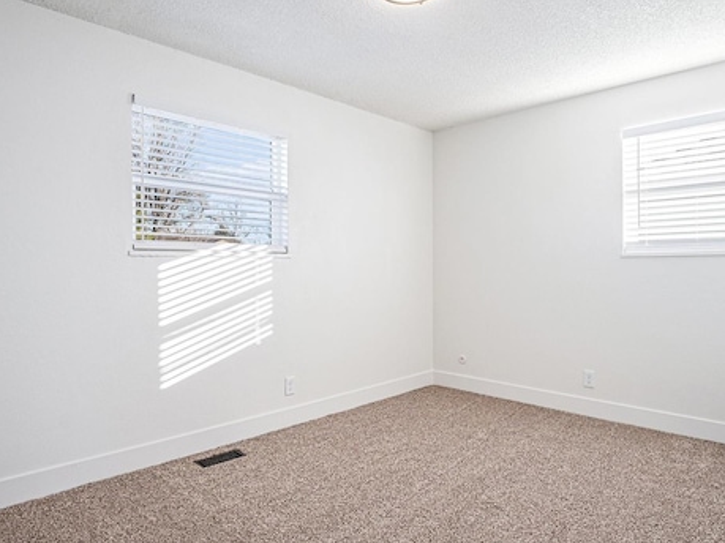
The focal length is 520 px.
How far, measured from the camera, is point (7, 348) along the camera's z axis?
8.44ft

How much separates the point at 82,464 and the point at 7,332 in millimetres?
816

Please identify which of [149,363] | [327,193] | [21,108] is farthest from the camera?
[327,193]

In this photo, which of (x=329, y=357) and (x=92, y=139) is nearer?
(x=92, y=139)

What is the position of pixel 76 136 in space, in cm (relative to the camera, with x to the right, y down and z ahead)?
(-155, -73, 278)

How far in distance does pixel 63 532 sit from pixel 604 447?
302 cm

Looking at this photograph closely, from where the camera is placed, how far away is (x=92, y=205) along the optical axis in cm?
285

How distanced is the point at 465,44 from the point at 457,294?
246 centimetres

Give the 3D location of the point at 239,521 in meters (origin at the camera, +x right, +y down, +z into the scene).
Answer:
(-0.56, 1.13, 2.43)

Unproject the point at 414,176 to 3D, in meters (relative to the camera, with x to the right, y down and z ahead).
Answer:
(0.50, -0.92, 4.95)

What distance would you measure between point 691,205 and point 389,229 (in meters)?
2.30

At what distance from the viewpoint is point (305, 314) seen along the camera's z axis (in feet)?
13.1

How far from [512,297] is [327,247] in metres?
1.67

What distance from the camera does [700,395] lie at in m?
3.54

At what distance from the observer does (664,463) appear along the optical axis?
10.2ft

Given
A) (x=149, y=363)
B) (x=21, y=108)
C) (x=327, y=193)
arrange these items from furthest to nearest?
1. (x=327, y=193)
2. (x=149, y=363)
3. (x=21, y=108)

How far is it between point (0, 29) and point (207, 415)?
2425 millimetres

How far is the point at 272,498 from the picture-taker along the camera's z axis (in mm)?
2665

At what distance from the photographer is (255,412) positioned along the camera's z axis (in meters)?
3.64

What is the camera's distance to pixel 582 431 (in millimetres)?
3694

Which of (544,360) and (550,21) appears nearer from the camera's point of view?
(550,21)

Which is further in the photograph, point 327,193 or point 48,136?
point 327,193

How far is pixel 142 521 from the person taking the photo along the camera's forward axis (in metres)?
2.43
